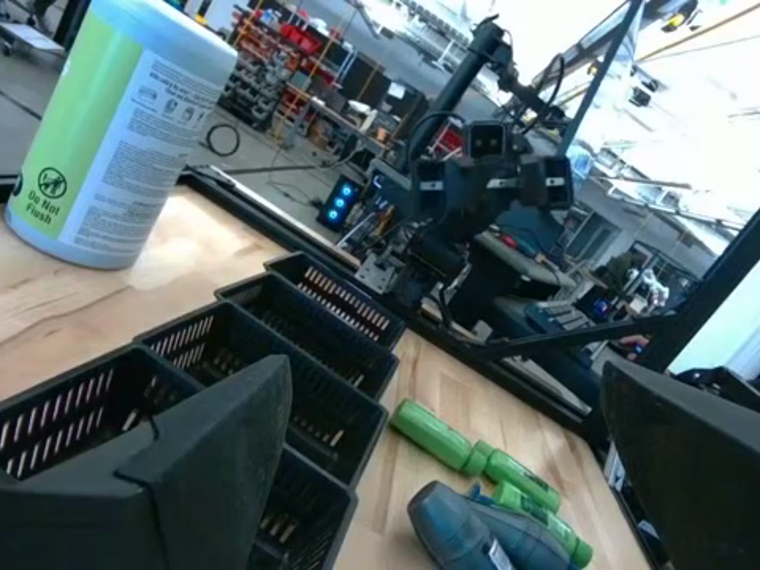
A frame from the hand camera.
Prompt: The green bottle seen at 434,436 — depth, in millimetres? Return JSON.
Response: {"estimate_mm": 499}

